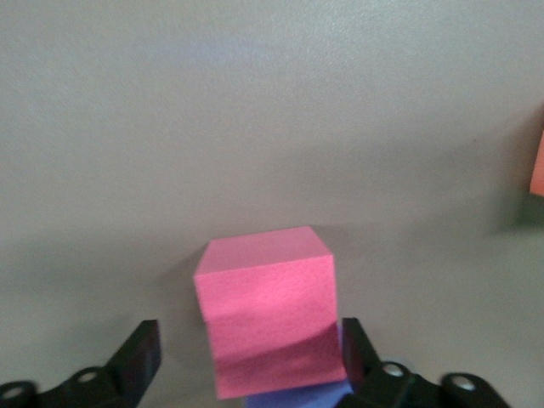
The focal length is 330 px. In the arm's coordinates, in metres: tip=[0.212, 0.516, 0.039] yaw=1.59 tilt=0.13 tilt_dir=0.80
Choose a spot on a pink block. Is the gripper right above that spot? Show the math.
Pink block: at (268, 307)
Spot straight below the gripper: (252, 325)
Error right in the image ≈ 0.006 m
Error up in the image ≈ 0.019 m
Image right, in the arm's axes = (cos(yaw), sin(yaw)) = (cos(1.59), sin(1.59)) = (-0.019, 1.000)
Image up, in the arm's axes = (-sin(yaw), cos(yaw)) = (-1.000, -0.019)
Move = error right · image right + error up · image up = 0.006 · (-0.019, 1.000) + 0.019 · (-1.000, -0.019) = (-0.019, 0.006) m
Goal = tip + move = (0.212, 0.516) + (-0.019, 0.006) = (0.193, 0.522) m
Distance to move = √((-0.019)² + 0.006²) = 0.01992 m
Lined up (within 0.02 m)? 0.01992 < 0.02, so yes
